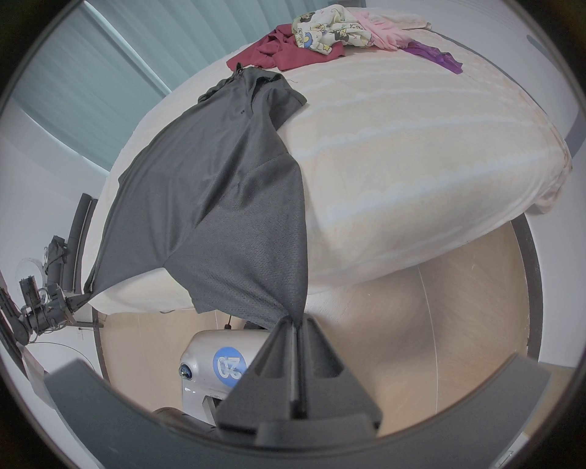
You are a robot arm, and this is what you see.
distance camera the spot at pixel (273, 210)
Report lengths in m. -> 0.134
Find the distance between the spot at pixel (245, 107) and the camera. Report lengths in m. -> 0.221
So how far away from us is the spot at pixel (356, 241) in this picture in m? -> 0.140
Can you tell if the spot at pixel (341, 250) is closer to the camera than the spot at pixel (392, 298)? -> yes
